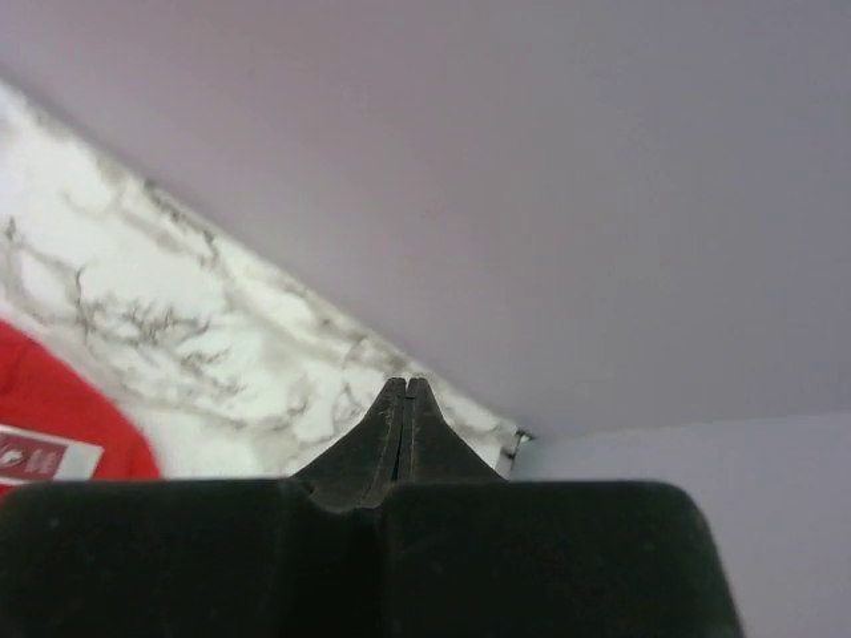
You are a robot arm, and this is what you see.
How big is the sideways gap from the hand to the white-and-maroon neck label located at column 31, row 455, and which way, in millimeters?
left 239mm
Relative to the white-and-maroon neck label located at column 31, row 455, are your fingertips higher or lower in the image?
higher
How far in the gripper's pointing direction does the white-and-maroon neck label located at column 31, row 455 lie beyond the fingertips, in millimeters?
roughly 63mm
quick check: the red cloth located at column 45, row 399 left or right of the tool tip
left
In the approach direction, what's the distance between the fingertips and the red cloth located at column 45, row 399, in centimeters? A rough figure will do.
roughly 9cm
